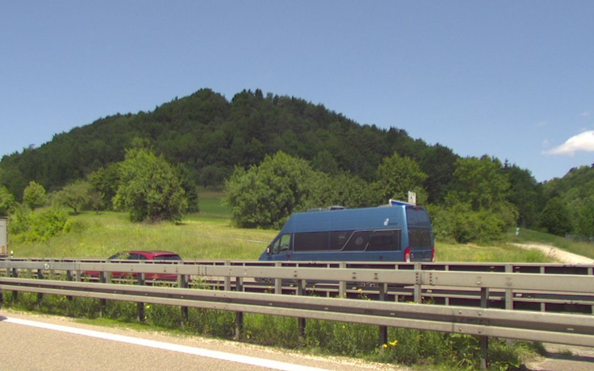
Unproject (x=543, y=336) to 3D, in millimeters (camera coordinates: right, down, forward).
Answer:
(2579, 1553, 5887)

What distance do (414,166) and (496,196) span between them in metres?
11.9

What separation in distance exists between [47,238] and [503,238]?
55054mm

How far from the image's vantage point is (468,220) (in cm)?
1534

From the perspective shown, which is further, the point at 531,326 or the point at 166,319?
the point at 166,319

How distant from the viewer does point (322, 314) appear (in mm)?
7491

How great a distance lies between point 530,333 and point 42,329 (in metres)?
7.95

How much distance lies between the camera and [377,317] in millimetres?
7010

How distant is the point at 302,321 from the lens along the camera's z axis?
28.7 ft

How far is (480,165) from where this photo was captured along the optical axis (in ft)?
241

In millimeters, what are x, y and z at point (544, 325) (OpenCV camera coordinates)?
(2628, 1461, 5984)

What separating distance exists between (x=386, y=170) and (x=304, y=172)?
1396cm

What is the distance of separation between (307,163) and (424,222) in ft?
213

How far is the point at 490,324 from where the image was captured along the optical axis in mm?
6220

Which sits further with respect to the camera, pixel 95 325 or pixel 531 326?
pixel 95 325

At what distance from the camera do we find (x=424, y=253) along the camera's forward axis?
625 inches

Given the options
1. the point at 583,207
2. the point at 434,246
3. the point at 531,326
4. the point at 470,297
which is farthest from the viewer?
the point at 583,207

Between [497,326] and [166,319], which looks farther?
[166,319]

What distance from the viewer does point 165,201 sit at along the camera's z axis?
76.4 metres

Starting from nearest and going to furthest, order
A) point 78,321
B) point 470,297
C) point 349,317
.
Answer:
point 349,317, point 470,297, point 78,321

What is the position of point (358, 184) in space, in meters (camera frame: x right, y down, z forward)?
(7.68, -0.03, 70.85)

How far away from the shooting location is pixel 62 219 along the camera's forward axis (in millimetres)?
61433

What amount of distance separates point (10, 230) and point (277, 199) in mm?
36590
